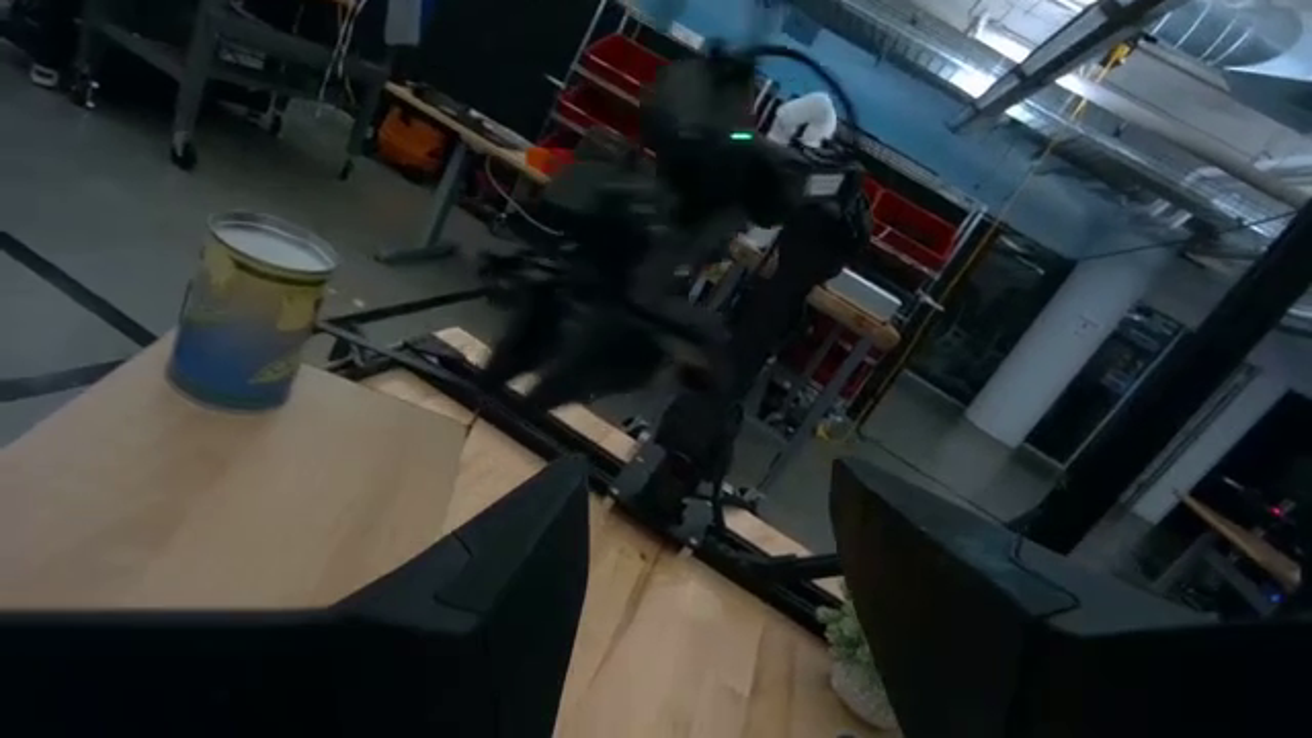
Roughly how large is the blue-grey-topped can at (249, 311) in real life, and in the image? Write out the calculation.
Physical size ≈ 11.4 cm
Endpoints: (218, 407), (280, 220)
Size in pixels = sqrt((280 - 218)^2 + (407 - 220)^2) = 197 px
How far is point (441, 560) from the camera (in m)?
0.07
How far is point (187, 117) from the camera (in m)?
3.24
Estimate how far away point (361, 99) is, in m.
3.90
